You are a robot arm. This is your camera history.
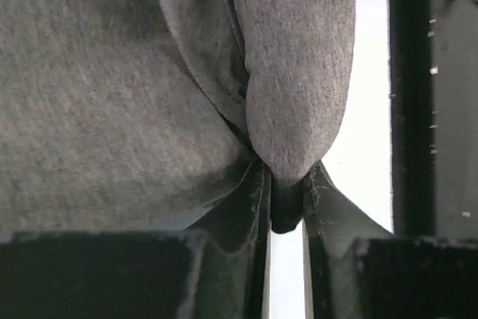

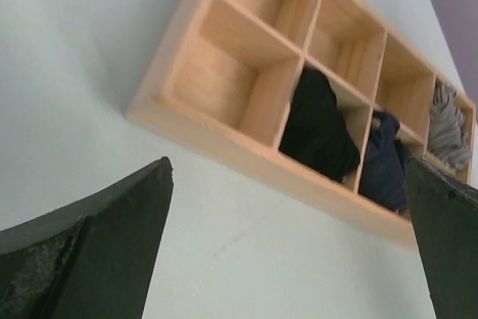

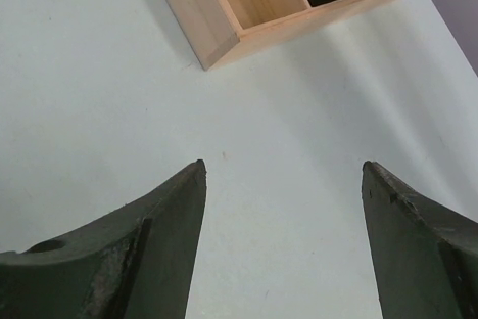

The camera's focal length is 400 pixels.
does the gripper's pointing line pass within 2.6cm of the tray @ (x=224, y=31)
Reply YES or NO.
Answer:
NO.
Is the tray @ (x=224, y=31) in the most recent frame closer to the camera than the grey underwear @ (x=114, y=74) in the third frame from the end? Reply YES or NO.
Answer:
NO.
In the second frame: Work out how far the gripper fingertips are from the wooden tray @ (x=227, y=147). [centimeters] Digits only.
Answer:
10.1
